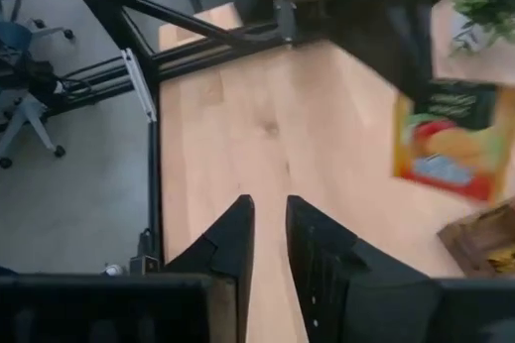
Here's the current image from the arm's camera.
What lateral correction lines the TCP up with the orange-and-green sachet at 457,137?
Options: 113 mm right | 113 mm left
113 mm right
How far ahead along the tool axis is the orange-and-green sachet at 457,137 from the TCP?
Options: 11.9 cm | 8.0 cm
8.0 cm
